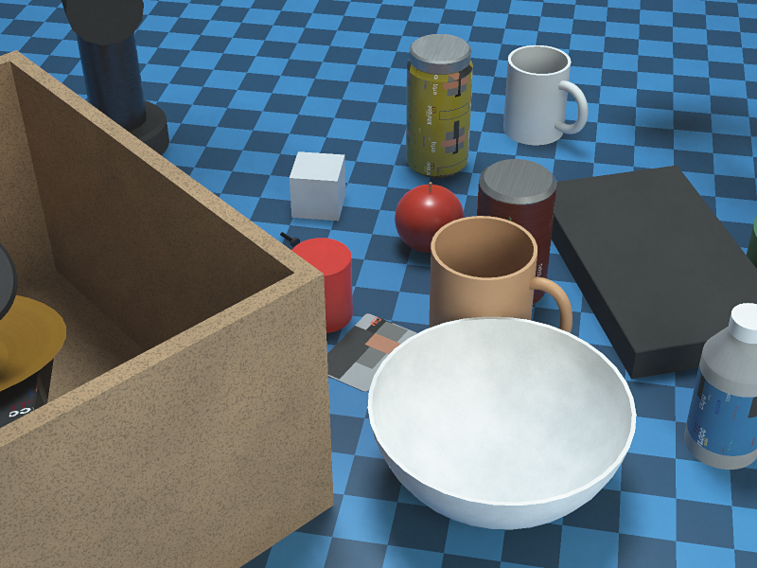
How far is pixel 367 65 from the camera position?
1424 millimetres

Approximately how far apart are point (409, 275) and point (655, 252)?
0.736 ft

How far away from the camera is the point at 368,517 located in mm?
889

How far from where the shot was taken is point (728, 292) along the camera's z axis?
1.042 m

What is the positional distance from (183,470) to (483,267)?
363 mm

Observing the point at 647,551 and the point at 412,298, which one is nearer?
the point at 647,551

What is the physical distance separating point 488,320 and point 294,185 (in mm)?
298

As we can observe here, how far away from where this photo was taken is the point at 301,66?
1.423m

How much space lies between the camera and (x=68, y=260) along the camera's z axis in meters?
1.079

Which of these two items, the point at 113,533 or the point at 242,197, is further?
the point at 242,197

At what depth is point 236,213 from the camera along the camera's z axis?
812 mm

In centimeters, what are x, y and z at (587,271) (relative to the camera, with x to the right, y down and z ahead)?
(18.5, -1.1, 106.8)

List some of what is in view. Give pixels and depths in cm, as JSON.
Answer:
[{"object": "card", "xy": [364, 350], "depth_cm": 103.1}, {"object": "box", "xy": [651, 265], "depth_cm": 107.2}]

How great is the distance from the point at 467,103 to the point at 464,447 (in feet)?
1.314

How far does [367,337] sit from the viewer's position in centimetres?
104.4

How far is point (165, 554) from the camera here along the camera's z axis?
0.788 meters

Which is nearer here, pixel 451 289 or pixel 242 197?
pixel 451 289

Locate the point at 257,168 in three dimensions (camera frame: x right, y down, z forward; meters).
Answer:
(-0.126, -0.120, 1.253)
